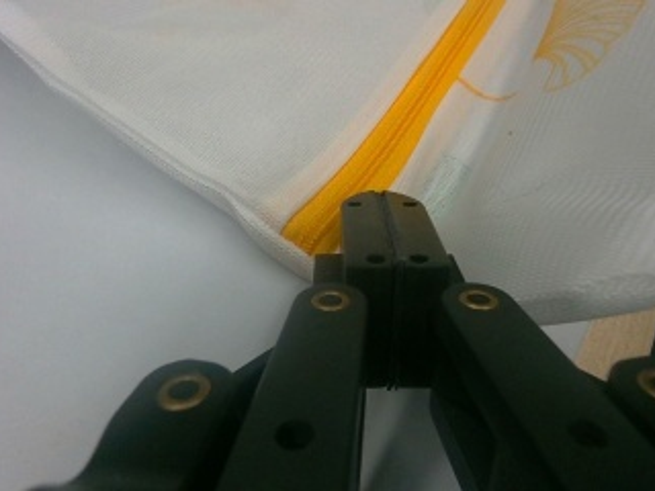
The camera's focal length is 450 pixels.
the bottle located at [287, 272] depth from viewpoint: no bottle in this image
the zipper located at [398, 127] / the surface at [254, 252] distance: 5.0 cm
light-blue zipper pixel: no light-blue zipper in view
